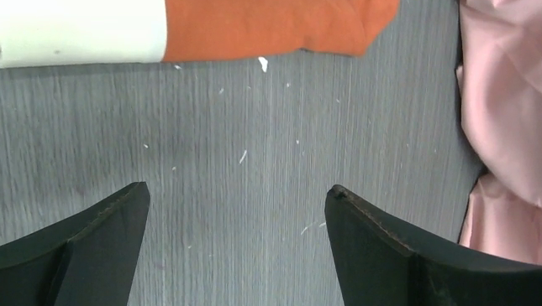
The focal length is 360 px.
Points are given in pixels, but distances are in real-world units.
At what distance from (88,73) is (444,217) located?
0.436 metres

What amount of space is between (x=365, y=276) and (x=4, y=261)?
88 millimetres

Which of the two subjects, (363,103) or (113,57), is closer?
(113,57)

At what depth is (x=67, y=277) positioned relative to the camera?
7.8 centimetres

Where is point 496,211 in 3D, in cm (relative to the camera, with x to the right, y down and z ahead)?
(28.0, 7.3, 47.6)

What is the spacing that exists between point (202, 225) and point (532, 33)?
35.3 cm

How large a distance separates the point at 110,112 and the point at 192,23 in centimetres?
6.6

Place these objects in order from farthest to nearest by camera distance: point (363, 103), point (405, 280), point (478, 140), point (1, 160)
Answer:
point (478, 140), point (363, 103), point (1, 160), point (405, 280)

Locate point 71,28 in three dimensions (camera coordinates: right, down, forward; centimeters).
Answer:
(-9.0, -5.6, 15.4)

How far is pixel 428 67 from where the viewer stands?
371 mm

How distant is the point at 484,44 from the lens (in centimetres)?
38.3

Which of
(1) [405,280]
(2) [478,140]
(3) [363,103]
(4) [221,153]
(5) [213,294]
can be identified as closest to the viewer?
(1) [405,280]

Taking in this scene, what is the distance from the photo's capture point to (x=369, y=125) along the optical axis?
13.06 inches

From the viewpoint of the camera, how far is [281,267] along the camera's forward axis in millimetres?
298

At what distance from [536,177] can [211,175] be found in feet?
1.155

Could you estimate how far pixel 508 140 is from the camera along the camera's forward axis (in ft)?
1.326

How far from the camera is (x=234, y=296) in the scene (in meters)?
0.273

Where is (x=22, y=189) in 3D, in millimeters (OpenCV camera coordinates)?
(-123, 18, 169)

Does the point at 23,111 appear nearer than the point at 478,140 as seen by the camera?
Yes

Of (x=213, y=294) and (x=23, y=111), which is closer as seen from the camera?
(x=23, y=111)

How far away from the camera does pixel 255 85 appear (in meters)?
0.244

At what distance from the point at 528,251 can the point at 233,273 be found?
39.3cm
